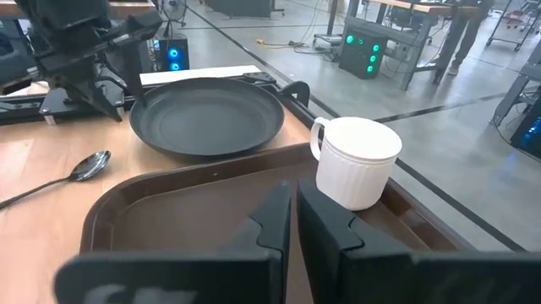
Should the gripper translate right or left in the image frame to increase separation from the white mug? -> Left
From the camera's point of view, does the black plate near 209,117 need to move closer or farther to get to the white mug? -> Closer
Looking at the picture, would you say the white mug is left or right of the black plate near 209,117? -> Right
